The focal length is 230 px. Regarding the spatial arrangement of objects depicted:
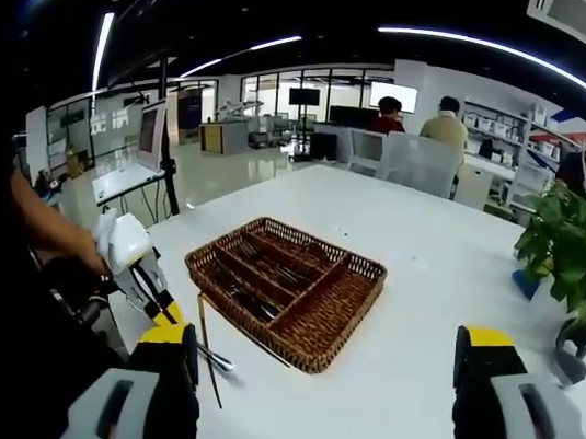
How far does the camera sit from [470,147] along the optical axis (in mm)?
3739

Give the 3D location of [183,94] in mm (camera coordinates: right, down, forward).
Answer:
(-3351, -3647, 5555)

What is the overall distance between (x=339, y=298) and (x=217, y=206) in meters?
0.563

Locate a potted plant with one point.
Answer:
(578, 261)

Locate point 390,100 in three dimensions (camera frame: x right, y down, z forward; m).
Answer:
(0.882, -1.142, 1.827)

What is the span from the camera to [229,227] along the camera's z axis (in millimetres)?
673

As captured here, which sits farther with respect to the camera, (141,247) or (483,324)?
(483,324)

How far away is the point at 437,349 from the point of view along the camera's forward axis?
0.956ft

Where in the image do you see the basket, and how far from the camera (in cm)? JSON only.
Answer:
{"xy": [332, 315], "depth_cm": 38.1}

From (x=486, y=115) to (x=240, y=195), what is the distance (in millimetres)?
5259

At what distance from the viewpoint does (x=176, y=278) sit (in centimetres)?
46.8

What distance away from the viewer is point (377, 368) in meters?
0.283

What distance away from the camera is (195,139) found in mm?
6181

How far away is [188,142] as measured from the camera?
616.0 cm

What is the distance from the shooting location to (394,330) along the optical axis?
34.5 centimetres

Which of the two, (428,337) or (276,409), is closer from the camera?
(276,409)

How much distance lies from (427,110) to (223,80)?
5.620 meters

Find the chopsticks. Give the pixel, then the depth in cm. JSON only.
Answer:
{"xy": [205, 331], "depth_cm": 35.2}

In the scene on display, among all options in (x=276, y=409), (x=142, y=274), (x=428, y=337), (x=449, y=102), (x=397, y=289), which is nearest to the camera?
(x=276, y=409)

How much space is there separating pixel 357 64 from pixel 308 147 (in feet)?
9.087
